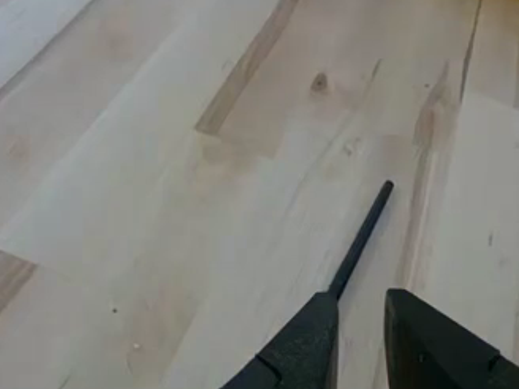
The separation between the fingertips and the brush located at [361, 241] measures 13 centimetres.
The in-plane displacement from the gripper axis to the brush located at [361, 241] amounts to 1 centimetre right and 3 centimetres down.
